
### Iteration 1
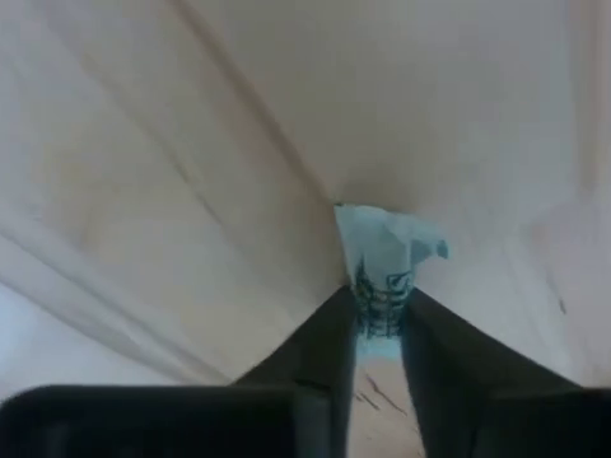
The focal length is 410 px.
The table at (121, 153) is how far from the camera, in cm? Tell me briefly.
About 8.1 centimeters from the camera.

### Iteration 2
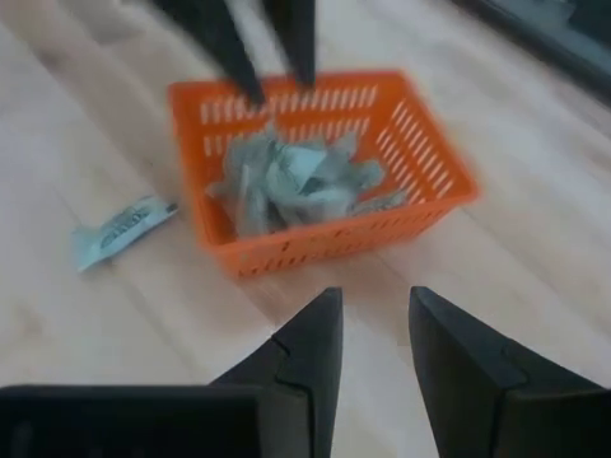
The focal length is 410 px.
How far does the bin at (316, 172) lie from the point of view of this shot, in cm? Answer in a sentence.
It's about 24.2 centimeters away.
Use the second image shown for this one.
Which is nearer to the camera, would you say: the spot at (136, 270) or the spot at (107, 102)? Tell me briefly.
Going with the spot at (136, 270).
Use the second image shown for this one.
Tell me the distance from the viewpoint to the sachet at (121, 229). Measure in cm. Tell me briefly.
Maybe 23.9 centimeters.
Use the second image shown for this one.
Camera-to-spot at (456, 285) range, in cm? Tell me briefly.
25.8 centimeters, roughly.
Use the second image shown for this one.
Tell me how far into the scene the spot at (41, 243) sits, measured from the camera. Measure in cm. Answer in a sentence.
Its depth is about 23.7 centimeters.
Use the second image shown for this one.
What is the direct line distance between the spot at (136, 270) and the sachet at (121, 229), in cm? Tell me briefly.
Around 2.5 centimeters.
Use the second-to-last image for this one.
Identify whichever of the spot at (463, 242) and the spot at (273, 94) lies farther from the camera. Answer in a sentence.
The farther one is the spot at (463, 242).
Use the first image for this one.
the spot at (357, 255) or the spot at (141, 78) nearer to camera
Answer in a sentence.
The spot at (141, 78) is the nearer one.
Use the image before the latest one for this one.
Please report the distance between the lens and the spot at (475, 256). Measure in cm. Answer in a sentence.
Its depth is about 10.2 centimeters.
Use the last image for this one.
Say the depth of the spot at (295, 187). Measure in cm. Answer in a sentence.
I'd say 22.3 centimeters.
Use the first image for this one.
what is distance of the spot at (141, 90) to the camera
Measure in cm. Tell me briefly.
About 7.5 centimeters from the camera.
